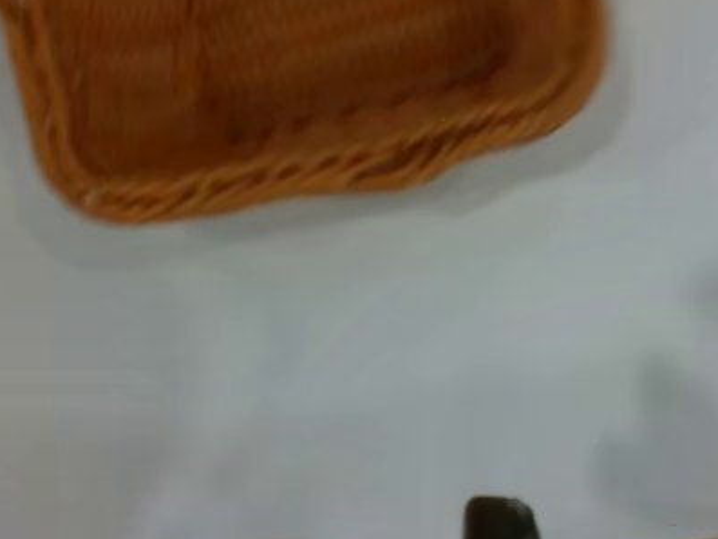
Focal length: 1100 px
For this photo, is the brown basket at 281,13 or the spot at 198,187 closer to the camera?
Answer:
The spot at 198,187, I think.
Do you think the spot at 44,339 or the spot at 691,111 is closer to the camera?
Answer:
The spot at 691,111 is nearer.
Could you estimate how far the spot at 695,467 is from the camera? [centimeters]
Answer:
The depth is 41.5 cm.
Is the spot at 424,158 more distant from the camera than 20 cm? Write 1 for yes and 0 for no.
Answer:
1
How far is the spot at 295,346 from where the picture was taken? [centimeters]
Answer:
Somewhere near 45.6 cm.
